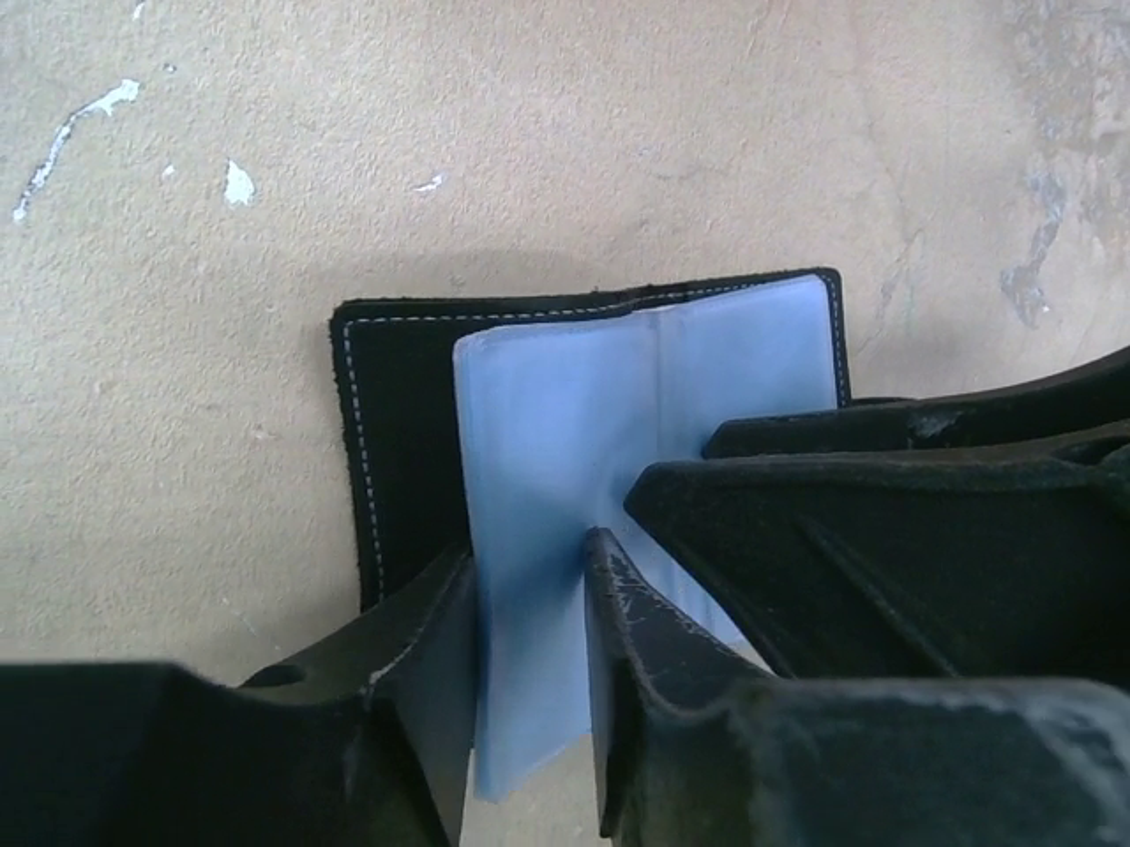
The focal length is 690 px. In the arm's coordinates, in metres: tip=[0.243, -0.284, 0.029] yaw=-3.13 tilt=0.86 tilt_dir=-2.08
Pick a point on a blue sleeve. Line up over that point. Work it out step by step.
Blue sleeve: at (565, 426)
Spot straight below the gripper: (536, 544)
Error right in the picture ≈ 0.006 m
Error up in the picture ≈ 0.026 m
Picture right, in the arm's axes = (cos(yaw), sin(yaw)) = (cos(-3.13), sin(-3.13)) = (-1.000, -0.012)
Picture up, in the arm's axes = (-sin(yaw), cos(yaw)) = (0.012, -1.000)
Move = error right × picture right + error up × picture up = 0.006 × (-1.000, -0.012) + 0.026 × (0.012, -1.000) = (-0.006, -0.026) m
Goal = tip + move = (0.243, -0.284) + (-0.006, -0.026) = (0.237, -0.310) m
Length of the move = √((-0.006)² + (-0.026)²) = 0.027 m
Lined up already (within 0.02 m)? 0.027 ≥ 0.02, so no
